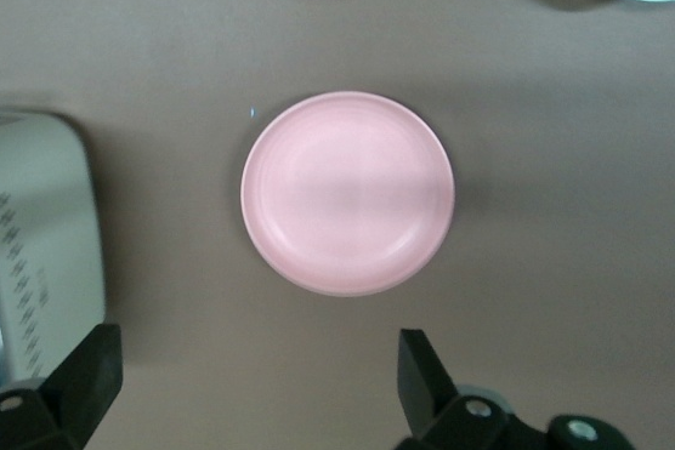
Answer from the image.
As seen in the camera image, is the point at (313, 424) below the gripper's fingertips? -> Yes.
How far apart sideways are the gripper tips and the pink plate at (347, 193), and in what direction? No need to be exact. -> Just about 7 centimetres to the right.
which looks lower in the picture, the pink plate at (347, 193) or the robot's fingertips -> The robot's fingertips are lower in the picture.
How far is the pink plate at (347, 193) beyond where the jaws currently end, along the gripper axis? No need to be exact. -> About 30 centimetres.
